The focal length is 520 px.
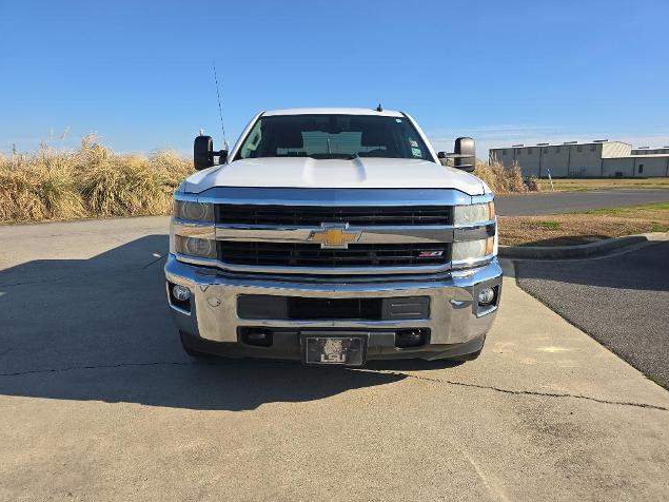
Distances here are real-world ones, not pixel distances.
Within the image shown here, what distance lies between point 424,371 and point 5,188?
12595mm

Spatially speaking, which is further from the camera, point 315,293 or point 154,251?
point 154,251

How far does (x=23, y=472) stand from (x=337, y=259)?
193 centimetres

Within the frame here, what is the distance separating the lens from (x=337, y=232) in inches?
117

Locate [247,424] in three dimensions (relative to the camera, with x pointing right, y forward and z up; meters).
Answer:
(-0.52, 3.07, -1.02)

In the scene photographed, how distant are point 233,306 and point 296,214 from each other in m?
0.65

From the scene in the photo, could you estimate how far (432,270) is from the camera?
3.09 m

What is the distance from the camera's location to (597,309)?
5284mm

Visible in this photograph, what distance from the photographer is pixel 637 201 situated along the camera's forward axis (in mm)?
20559

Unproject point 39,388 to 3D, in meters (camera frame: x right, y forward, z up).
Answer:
(-1.99, 3.51, -0.93)

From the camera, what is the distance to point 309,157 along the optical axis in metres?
4.23

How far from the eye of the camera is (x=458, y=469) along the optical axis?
262 centimetres

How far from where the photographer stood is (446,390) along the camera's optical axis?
11.6ft

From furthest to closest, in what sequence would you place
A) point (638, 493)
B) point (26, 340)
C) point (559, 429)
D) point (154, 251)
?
point (154, 251), point (26, 340), point (559, 429), point (638, 493)

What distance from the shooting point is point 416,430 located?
3.01m

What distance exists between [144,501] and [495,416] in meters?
2.02

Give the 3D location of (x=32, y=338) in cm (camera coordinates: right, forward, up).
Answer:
(-259, 445, -74)

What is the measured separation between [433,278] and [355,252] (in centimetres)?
49

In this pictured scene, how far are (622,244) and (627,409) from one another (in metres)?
6.48

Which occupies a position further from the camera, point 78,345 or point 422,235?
point 78,345

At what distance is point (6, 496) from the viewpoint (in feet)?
7.82

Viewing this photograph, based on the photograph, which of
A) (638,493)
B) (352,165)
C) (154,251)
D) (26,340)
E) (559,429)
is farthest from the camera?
(154,251)

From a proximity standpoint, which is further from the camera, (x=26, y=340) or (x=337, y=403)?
(x=26, y=340)
